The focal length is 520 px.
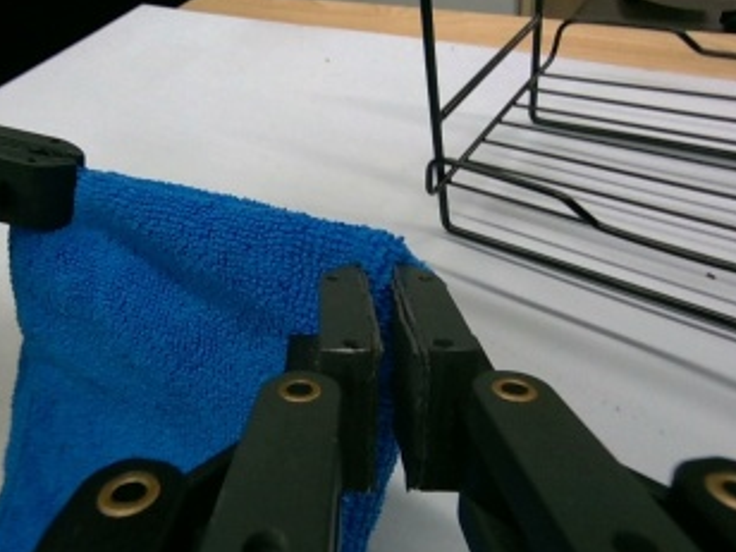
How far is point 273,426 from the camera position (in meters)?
0.061

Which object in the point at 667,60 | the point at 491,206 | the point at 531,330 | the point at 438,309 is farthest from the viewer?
the point at 667,60

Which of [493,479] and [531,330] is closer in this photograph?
[493,479]

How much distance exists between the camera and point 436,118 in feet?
0.748

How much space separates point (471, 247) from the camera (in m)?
0.265

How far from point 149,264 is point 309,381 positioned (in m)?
0.098

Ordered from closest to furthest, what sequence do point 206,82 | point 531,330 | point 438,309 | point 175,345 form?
point 438,309
point 175,345
point 531,330
point 206,82

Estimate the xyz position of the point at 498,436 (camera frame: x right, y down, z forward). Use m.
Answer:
(0.015, 0.019, 0.063)

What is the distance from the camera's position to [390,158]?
1.063 feet

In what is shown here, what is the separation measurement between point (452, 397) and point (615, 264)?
0.642 feet

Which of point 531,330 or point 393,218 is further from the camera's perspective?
point 393,218

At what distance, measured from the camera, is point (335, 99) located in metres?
0.384

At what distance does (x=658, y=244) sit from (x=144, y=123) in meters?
0.371

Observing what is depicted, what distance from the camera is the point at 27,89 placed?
0.497m

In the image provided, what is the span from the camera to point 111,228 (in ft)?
0.502

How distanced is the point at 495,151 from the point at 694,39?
0.189 metres

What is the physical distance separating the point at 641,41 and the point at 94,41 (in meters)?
0.544

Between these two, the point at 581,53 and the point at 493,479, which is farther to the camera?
the point at 581,53

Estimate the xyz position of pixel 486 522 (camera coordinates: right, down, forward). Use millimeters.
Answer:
(16, 33, 71)

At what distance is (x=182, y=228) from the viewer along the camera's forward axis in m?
0.139

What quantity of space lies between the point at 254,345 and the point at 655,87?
0.319m

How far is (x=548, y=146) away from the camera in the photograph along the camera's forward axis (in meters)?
0.308

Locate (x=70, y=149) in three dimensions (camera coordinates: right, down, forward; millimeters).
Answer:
(-98, -42, 163)
